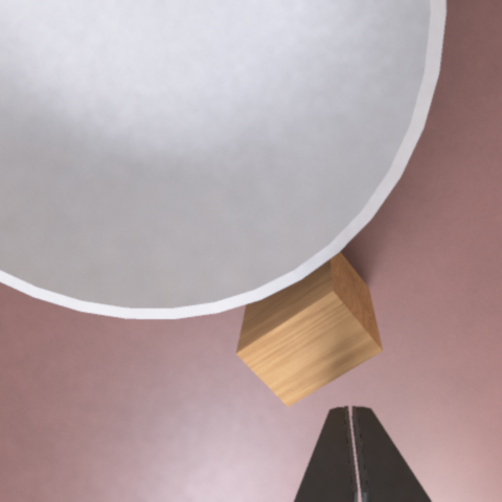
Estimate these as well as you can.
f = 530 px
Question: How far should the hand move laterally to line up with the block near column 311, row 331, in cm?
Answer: 1.1 cm left, roughly.

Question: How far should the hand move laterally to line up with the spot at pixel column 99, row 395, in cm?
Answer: 8.2 cm left, roughly.

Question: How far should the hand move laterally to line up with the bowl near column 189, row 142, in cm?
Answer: 4.2 cm left, roughly.

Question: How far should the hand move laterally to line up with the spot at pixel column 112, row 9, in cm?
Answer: 5.7 cm left, roughly.

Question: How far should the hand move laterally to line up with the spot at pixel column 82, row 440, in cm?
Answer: 9.1 cm left, roughly.

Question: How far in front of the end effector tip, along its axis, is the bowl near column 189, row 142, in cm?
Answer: Roughly 2.2 cm ahead of the tips.

